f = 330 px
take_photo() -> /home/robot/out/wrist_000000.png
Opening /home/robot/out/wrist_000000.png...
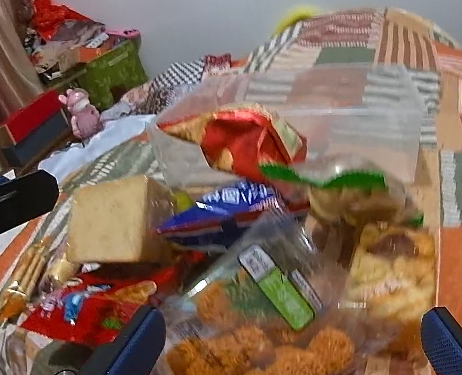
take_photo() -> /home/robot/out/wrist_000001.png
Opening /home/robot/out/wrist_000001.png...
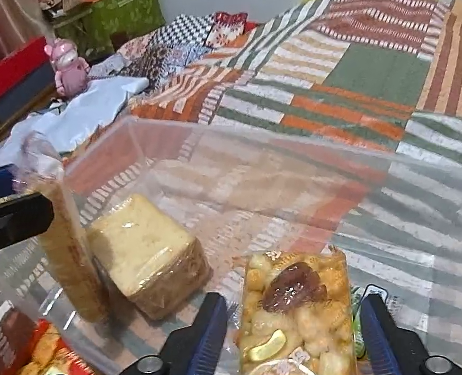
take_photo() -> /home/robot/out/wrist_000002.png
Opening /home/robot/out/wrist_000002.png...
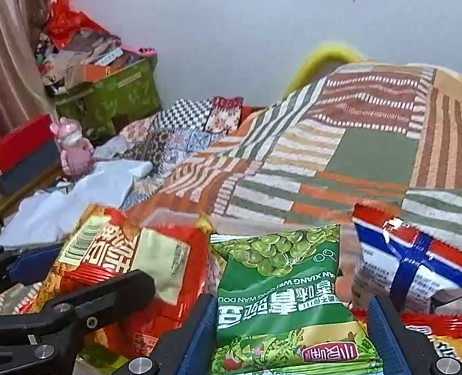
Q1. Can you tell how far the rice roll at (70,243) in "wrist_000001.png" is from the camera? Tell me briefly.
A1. Maybe 15.4cm.

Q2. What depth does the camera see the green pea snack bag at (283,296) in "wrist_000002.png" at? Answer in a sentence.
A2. It's roughly 10.8cm from the lens.

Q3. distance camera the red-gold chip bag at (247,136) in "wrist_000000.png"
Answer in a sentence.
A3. Its depth is about 22.1cm.

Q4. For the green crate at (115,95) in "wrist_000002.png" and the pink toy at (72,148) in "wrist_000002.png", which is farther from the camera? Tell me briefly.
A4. The green crate.

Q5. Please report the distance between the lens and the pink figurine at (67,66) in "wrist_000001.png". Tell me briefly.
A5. 92.2cm or so.

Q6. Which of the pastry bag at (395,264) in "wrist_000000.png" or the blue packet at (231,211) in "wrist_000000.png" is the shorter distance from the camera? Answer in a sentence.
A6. The pastry bag is closest.

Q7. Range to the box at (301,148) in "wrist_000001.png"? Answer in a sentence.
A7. It's 19.3cm away.

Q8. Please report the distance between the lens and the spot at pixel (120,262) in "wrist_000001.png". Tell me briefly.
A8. Approximately 18.6cm.

